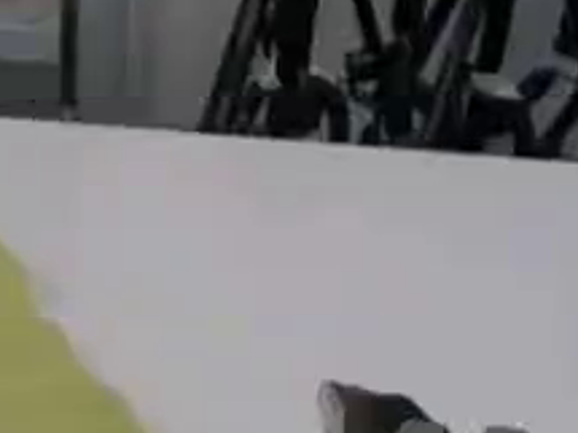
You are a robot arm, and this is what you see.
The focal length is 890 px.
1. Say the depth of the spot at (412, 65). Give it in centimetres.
116.8 centimetres.
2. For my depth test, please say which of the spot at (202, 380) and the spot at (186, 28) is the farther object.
The spot at (186, 28).
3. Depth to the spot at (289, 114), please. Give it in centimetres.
109.2 centimetres.
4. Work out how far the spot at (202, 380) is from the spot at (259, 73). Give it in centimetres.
82.5 centimetres.
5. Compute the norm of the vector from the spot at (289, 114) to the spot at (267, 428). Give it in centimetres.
79.5 centimetres.
